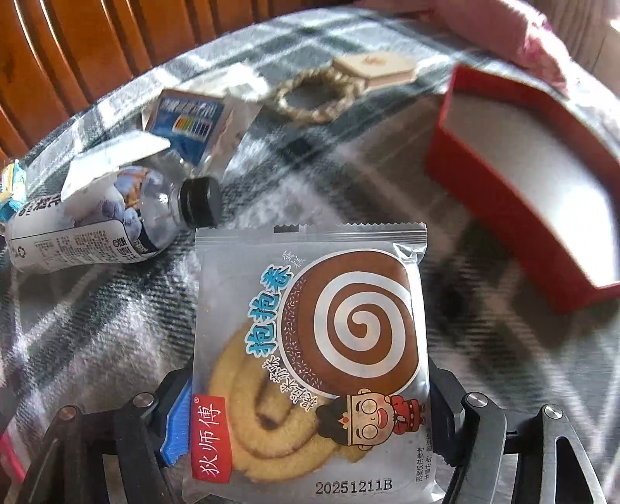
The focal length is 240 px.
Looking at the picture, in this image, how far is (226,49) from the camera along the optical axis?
0.265 meters

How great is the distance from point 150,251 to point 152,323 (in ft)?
0.136

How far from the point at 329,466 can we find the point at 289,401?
2.6 cm

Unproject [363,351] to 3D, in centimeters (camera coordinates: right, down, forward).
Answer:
(1.9, 3.1, 8.5)

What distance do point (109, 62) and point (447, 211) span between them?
42.2cm

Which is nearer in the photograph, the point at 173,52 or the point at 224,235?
the point at 224,235

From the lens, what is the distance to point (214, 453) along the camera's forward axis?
7.0 centimetres

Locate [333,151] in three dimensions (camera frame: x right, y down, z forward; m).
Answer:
(0.019, -0.074, 0.182)

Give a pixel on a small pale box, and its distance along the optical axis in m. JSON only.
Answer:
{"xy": [374, 70], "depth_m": 0.209}

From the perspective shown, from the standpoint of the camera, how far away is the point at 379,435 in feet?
0.236

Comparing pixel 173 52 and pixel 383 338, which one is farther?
pixel 173 52

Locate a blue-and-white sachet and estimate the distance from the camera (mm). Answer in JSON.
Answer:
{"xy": [190, 124], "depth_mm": 173}

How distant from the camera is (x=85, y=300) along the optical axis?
142mm

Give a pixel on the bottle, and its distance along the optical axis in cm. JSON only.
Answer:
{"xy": [97, 229], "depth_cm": 11.5}

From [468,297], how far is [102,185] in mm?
212

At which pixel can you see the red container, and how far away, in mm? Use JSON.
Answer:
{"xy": [500, 202], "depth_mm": 131}

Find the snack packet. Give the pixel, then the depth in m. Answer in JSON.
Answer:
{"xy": [310, 349], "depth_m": 0.086}

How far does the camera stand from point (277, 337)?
89 millimetres

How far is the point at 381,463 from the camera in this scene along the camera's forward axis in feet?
0.219

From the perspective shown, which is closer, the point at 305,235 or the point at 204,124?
the point at 305,235

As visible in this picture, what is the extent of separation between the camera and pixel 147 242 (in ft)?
0.422

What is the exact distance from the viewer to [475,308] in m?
0.131
